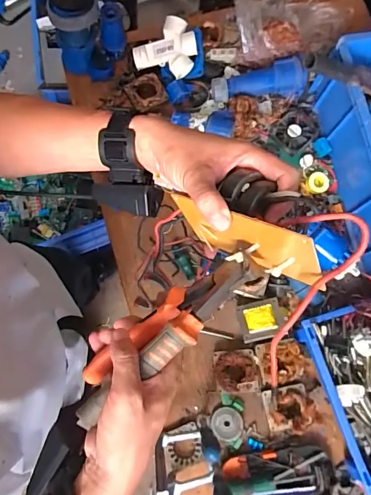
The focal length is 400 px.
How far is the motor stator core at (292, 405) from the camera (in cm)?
77.7
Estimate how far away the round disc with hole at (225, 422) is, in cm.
79.1
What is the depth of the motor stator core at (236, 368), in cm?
79.7
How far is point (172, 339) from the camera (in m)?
0.320
